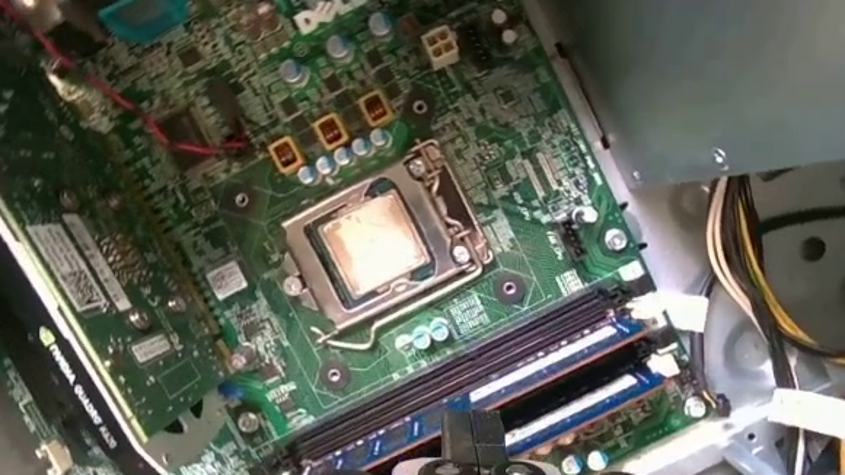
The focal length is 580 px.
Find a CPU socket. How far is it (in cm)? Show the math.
Position in the image: (383, 244)
Edge pixels: (291, 293), (465, 202)
Size in pixels = √((465 − 291)² + (293 − 202)²) = 196 px
Physical size ≈ 7.4 cm
Distance from the camera = focal length × physical size ÷ size in pixels = 580 × 7.4 ÷ 196 = 21.9 cm
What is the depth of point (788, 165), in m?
0.122
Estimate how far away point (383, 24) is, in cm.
20.1
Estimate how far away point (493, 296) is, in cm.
21.9
